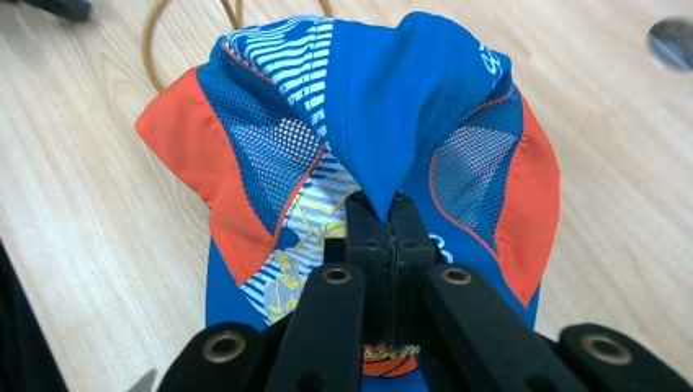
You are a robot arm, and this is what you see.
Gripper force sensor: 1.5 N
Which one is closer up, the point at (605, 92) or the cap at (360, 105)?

the cap at (360, 105)

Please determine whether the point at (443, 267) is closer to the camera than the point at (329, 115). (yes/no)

yes

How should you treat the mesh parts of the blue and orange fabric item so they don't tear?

Gently, without pulling hard

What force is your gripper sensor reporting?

1.5 N

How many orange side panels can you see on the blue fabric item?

Two

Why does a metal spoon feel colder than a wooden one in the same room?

Metal conducts heat away from the skin faster than wood does.

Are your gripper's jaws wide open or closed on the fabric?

They are closed, pinching the fabric between them.

